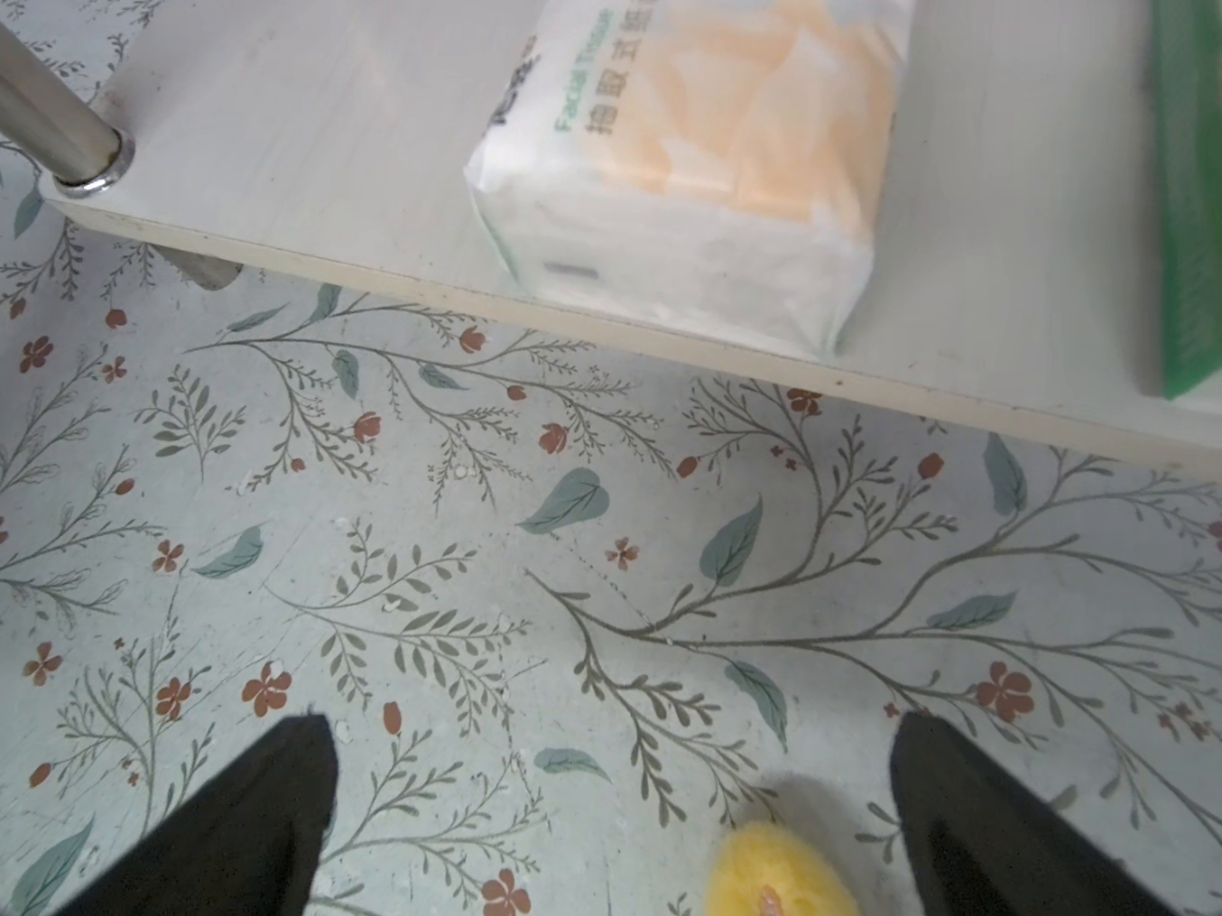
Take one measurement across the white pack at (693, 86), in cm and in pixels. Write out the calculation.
True size ≈ 8.1 cm
Opposite edges: (522, 56), (890, 122)
Size in the image = sqrt((890 - 522)^2 + (122 - 56)^2) = 374 px
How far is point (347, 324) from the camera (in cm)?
26.9
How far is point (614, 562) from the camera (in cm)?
21.8
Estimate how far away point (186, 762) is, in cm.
21.1
